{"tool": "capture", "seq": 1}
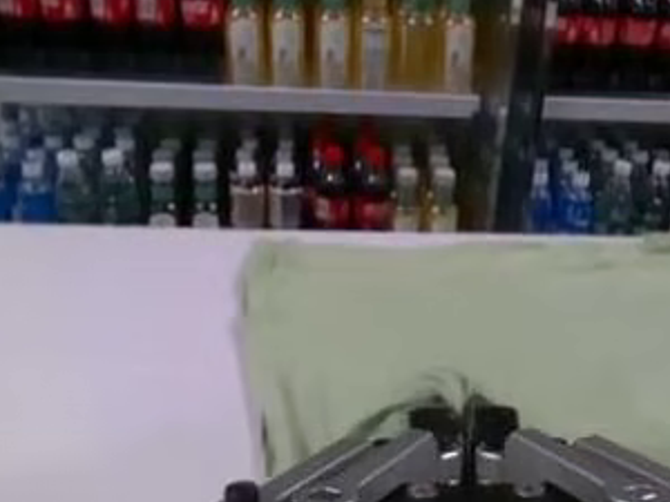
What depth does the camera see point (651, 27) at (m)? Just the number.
1.24
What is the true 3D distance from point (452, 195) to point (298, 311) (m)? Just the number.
0.90
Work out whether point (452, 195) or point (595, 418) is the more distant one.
point (452, 195)
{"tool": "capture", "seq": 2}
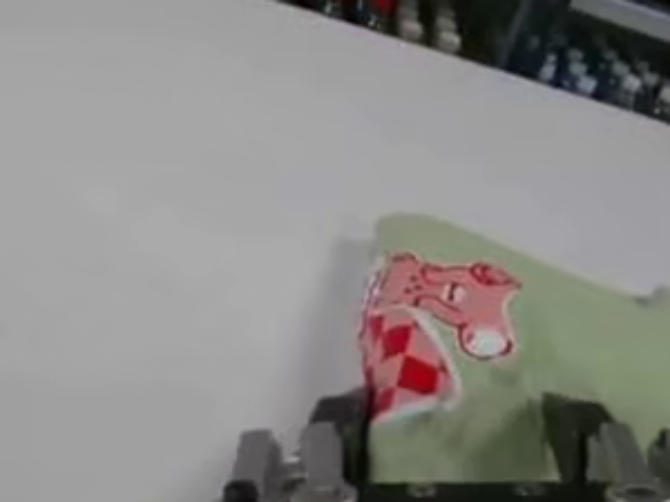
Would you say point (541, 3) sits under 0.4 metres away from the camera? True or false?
False
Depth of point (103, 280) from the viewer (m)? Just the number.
0.26
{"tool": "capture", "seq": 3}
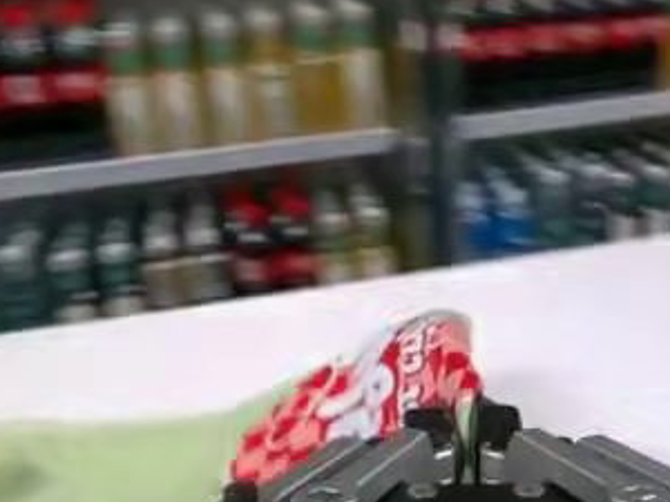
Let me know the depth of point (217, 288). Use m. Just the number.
1.27
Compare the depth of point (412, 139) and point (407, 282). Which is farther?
point (412, 139)
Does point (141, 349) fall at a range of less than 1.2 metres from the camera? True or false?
True
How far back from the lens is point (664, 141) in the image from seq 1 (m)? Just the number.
1.53
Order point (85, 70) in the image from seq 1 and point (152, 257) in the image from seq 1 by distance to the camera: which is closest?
point (152, 257) in the image from seq 1
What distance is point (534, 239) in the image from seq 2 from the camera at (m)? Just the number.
0.35
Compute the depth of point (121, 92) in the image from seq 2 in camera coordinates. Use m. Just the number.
0.35
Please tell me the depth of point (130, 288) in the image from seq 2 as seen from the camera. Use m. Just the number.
0.26
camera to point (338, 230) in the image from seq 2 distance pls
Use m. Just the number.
0.32
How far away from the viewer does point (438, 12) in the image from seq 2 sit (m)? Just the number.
1.32
